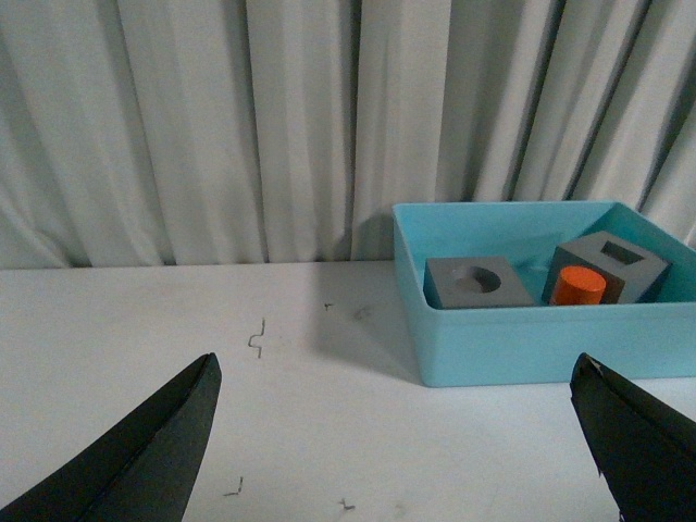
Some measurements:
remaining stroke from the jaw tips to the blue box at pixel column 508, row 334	231 mm
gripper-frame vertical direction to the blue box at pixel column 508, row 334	Down
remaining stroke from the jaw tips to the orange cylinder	299 mm
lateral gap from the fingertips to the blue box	Right 137 mm
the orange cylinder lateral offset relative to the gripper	Right 233 mm
